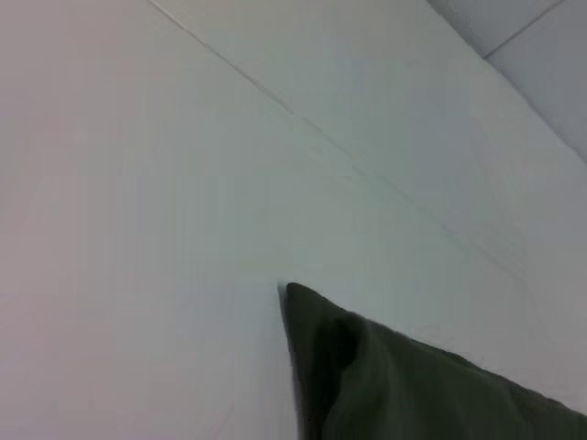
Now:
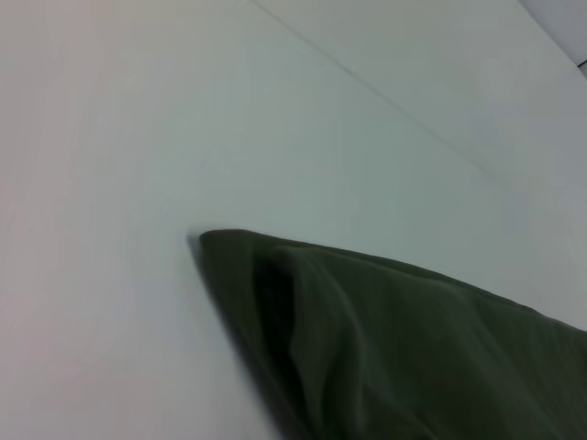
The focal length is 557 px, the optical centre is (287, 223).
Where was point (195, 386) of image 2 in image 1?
out of view
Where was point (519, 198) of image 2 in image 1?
[541, 297]
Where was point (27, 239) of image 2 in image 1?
[174, 331]
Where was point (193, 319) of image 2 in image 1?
[286, 401]
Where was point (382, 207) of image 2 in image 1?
[425, 305]
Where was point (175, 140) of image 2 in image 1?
[267, 248]
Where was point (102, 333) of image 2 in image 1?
[226, 409]
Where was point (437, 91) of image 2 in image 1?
[466, 197]
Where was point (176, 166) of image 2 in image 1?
[268, 270]
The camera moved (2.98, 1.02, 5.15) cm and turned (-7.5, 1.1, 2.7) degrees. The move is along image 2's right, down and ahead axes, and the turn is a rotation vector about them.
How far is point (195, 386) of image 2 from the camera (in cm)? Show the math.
In image 1: out of view, so can't triangulate
Depth by eye ≈ 17.5 cm
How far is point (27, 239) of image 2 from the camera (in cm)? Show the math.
In image 1: (174, 331)
Lens distortion: small
With the camera's turn undone = (174, 331) rotated by (7.5, -1.1, -2.7) degrees = (168, 262)
Shift in x = 168 - 27 = 141 px
Pixels from centre = 168 - 287 = -119 px
Depth = (focal length × move right - pixels from centre × move ahead) / shift = (557 × 2.98 - (-119) × 5.15) / 141 = (1659.86 - (-612.85)) / 141 = 2272.71 / 141 = 16.1 cm
